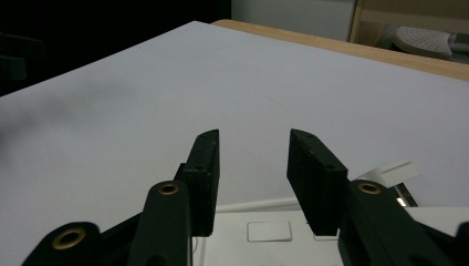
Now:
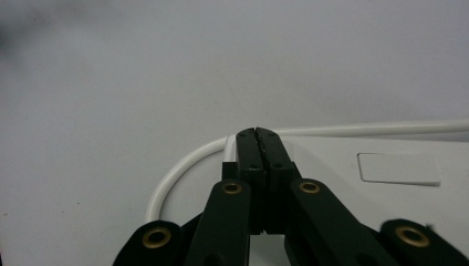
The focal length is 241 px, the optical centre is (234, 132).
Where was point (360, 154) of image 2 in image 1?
[248, 223]
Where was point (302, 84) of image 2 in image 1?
[228, 170]
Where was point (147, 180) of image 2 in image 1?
hidden
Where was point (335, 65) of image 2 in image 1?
[251, 155]
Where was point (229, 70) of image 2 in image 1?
[177, 161]
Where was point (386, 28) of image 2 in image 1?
[288, 125]
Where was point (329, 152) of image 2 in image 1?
[230, 223]
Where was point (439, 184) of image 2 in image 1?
[291, 239]
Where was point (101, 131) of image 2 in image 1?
[74, 216]
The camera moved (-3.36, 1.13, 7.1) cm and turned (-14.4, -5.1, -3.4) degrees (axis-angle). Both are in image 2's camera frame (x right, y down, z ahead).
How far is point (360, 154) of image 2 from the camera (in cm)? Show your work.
Same point in image 1: (248, 223)
Lens distortion: small
With the camera's turn undone = (248, 223) rotated by (14.4, 5.1, 3.4) degrees = (265, 160)
Disparity in x = 265 - 360 = -95 px
Pixels from centre = 265 - 234 = 31 px
Depth = (focal length × move right - pixels from centre × move ahead) / disparity = (241 × (-3.36) - 31 × 7.1) / (-95) = (-809.76 - 220.1) / (-95) = -1029.86 / (-95) = 10.8 cm
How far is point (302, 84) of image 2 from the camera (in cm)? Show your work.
Same point in image 1: (228, 170)
Lens distortion: small
With the camera's turn undone = (228, 170) rotated by (14.4, 5.1, 3.4) degrees = (249, 109)
Disparity in x = 249 - 302 = -53 px
Pixels from centre = 249 - 234 = 15 px
Depth = (focal length × move right - pixels from centre × move ahead) / disparity = (241 × (-3.36) - 15 × 7.1) / (-53) = (-809.76 - 106.5) / (-53) = -916.26 / (-53) = 17.3 cm
